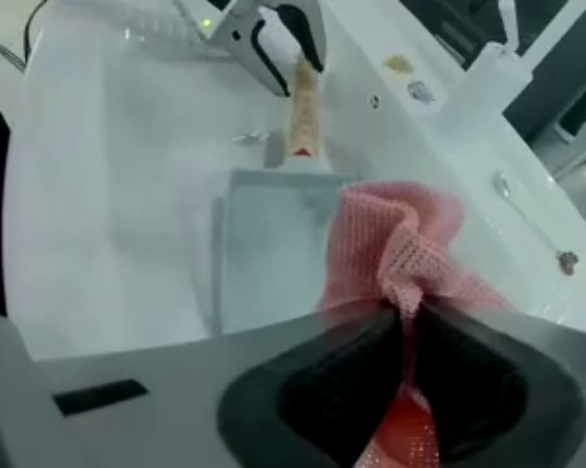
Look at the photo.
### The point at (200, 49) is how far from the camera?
17 in

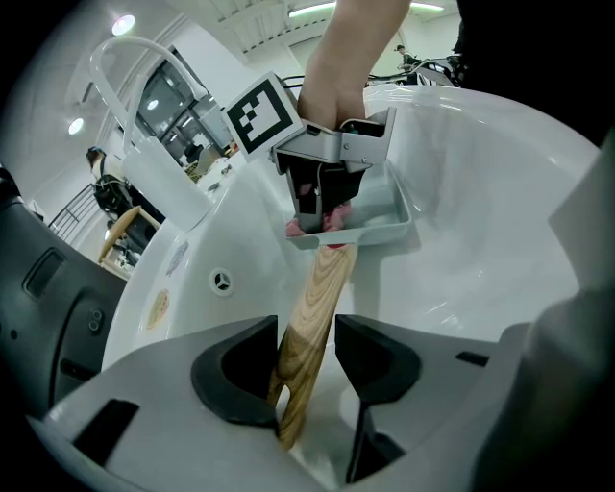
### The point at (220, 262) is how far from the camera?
5 in

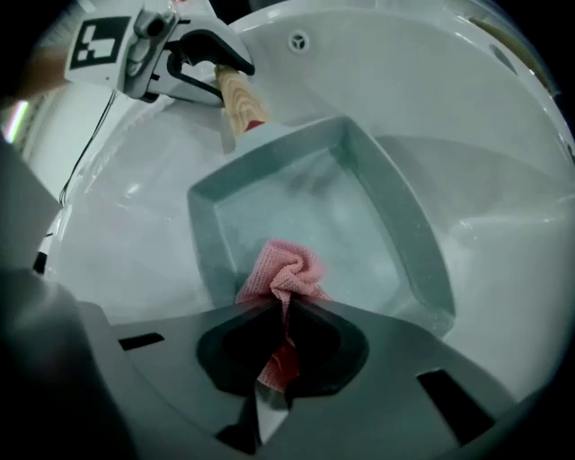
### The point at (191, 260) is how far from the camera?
6 in

